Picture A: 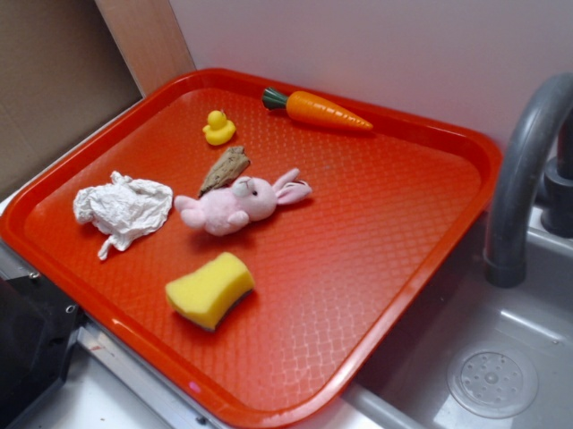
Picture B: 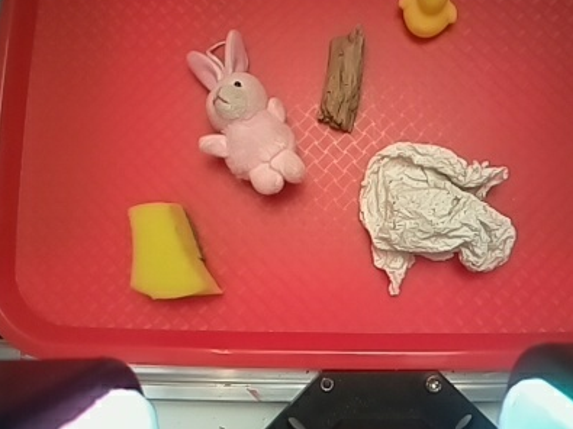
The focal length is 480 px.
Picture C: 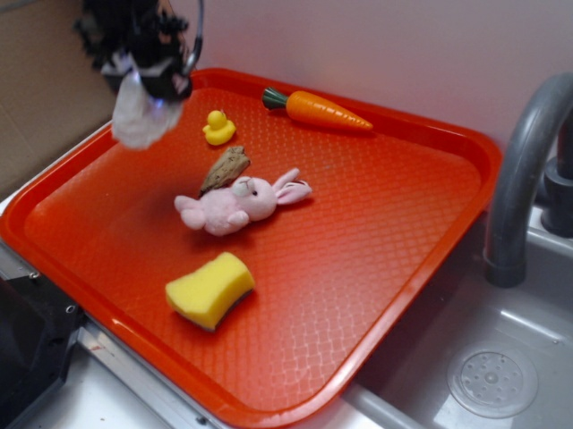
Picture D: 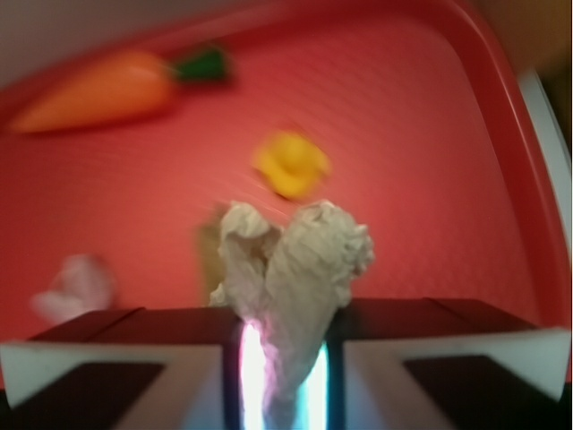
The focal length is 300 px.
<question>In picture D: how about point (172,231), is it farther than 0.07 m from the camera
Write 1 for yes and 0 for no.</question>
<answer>1</answer>
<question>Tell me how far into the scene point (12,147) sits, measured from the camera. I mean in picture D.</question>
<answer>0.157 m</answer>
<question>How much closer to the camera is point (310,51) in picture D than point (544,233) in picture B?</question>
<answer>0.115 m</answer>
